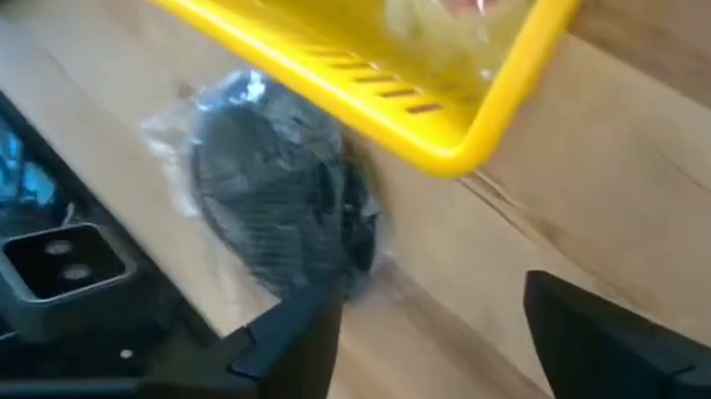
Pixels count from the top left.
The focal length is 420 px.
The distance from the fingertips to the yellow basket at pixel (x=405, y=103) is 0.048 m.
